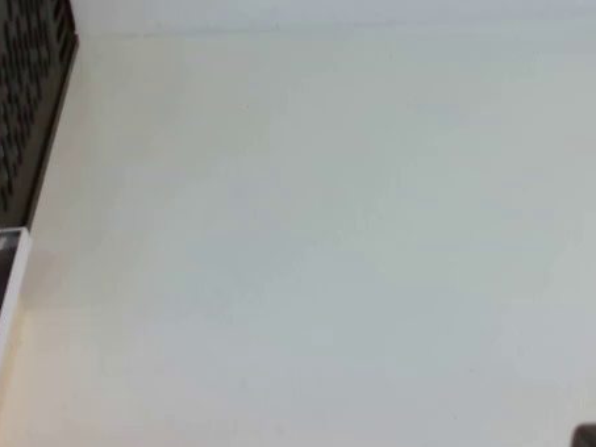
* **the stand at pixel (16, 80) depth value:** 39 cm
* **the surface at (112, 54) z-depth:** 53 cm
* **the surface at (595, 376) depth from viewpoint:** 32 cm
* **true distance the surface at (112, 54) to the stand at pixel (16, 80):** 14 cm
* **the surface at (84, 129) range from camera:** 46 cm
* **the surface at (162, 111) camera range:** 47 cm
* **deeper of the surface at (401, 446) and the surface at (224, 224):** the surface at (224, 224)
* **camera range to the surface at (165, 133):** 46 cm
